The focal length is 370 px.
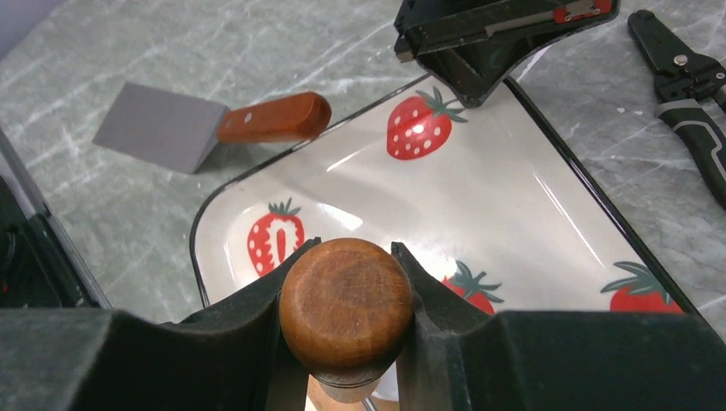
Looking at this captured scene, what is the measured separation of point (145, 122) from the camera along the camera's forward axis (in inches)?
13.89

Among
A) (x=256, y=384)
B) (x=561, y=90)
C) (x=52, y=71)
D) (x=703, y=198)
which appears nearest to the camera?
(x=256, y=384)

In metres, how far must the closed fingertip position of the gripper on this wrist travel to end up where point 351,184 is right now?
0.13

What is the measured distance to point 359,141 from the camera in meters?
0.29

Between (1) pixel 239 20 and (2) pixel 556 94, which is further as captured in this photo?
(1) pixel 239 20

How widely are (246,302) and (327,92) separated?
0.26 metres

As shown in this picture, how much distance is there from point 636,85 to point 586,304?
0.510 feet

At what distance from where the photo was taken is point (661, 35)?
251 mm

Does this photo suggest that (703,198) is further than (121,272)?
No

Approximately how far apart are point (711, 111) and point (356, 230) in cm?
24.3

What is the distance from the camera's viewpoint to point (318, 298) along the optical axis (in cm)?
8.3

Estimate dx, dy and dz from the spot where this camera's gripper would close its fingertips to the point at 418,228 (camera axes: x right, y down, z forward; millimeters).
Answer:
(39, -2, 106)

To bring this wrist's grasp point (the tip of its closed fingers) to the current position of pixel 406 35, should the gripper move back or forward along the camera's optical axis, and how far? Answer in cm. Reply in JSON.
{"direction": "forward", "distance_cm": 3.5}

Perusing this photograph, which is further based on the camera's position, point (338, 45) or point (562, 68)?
point (338, 45)

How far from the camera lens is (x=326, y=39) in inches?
13.05

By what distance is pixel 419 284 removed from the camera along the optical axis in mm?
97

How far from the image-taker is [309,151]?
0.30m

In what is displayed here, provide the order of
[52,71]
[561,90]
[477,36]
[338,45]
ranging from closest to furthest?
[477,36] → [561,90] → [338,45] → [52,71]

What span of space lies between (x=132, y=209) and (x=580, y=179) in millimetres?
357

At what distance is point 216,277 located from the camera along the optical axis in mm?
281

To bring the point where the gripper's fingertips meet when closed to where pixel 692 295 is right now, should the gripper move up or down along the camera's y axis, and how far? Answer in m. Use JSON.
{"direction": "down", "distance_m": 0.034}

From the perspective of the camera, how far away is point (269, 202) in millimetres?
290

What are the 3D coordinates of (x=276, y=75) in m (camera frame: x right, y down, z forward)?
(-0.083, -0.115, 0.332)

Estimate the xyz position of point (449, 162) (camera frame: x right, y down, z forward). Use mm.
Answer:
(57, -30, 265)

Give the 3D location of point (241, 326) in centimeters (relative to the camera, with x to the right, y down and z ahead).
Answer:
(-2.2, 2.1, 6.3)

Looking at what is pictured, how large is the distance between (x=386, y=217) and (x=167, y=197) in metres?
0.20

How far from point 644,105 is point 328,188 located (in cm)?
22.6
